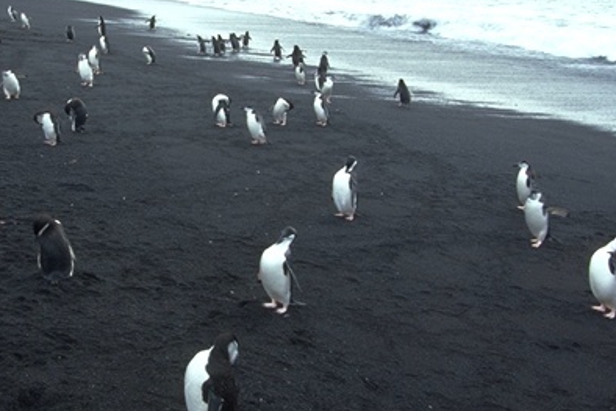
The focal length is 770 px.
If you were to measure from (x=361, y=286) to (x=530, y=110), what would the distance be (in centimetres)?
950

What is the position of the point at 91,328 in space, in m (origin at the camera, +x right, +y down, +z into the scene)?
(-1.75, 1.00, 6.12)

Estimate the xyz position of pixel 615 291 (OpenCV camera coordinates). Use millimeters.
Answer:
(2734, 767, 7500)

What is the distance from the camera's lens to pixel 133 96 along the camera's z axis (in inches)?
616

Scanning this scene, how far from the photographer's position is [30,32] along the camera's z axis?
79.1ft

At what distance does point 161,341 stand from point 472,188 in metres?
6.12

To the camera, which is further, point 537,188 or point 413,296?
point 537,188

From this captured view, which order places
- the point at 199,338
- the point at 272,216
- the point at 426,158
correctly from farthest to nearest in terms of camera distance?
the point at 426,158 → the point at 272,216 → the point at 199,338

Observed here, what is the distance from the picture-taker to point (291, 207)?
32.2 feet

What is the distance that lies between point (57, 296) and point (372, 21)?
2718 centimetres

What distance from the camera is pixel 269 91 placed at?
17.1 meters

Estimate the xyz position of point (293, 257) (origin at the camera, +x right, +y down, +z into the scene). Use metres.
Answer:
(-0.17, 0.54, 8.29)

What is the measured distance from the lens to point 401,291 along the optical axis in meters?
7.65

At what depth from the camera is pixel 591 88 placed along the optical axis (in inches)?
730

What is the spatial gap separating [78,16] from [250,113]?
20.7m

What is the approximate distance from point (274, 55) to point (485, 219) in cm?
1331

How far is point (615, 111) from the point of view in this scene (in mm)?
15898

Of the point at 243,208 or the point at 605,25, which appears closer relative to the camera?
the point at 243,208

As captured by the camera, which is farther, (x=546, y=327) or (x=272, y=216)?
(x=272, y=216)

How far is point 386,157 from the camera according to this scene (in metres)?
12.3

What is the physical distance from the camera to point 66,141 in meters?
11.8

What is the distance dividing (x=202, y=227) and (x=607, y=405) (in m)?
4.43

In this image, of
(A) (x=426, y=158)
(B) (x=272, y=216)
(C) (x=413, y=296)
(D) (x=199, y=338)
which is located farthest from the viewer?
(A) (x=426, y=158)
